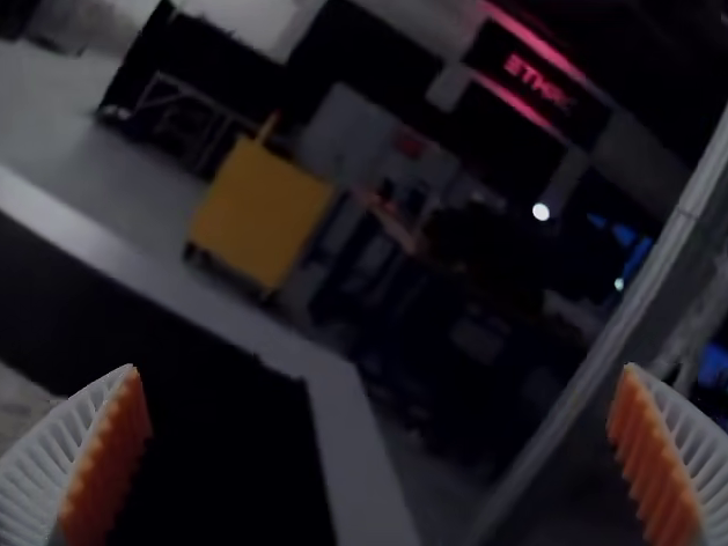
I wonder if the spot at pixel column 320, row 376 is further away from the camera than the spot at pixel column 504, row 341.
Nope.
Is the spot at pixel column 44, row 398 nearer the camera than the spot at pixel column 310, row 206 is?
Yep.
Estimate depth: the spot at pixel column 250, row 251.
Its depth is about 4.13 m.
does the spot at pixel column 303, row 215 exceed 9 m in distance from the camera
Nope.
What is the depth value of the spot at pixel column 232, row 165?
4.08 m, roughly.
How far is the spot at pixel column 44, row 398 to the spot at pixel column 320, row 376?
Roughly 0.61 m.
